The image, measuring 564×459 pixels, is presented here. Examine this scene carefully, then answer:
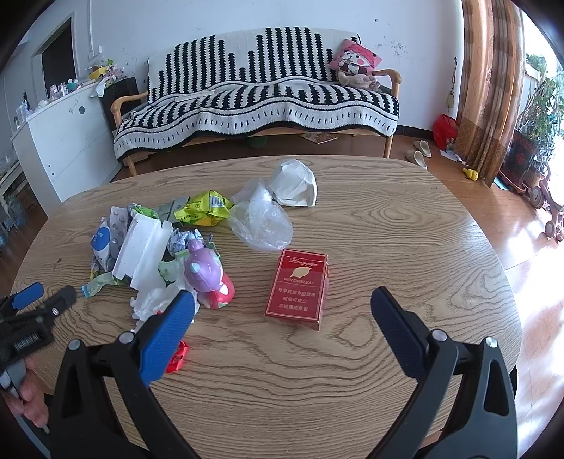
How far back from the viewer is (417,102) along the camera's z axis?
1491mm

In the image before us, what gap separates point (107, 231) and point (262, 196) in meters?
0.26

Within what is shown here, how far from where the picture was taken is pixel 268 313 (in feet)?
0.67

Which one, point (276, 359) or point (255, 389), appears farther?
point (276, 359)

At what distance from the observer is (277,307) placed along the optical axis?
8.16 inches

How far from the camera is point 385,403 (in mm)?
144

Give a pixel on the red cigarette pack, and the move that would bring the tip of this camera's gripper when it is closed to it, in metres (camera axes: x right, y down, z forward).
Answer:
(298, 284), offset (0.015, 0.020, 0.095)

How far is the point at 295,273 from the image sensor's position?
0.23 metres

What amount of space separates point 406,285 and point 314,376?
15.9 cm

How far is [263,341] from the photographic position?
8.04 inches

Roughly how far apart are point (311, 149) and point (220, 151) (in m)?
0.67

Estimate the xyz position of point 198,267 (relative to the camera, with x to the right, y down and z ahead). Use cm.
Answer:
(-7.5, 3.2, 18.0)

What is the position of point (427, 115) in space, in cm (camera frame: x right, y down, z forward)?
(144.6, -115.1, 156.7)

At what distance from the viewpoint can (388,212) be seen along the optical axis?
33.2 centimetres

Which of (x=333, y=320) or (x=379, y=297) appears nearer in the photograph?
(x=379, y=297)

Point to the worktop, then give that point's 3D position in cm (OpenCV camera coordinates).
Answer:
(370,226), at (13.4, -0.7, 31.1)

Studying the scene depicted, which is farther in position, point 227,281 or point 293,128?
point 293,128

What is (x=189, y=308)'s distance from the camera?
100mm

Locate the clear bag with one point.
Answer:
[262, 220]

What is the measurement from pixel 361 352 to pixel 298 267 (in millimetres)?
118
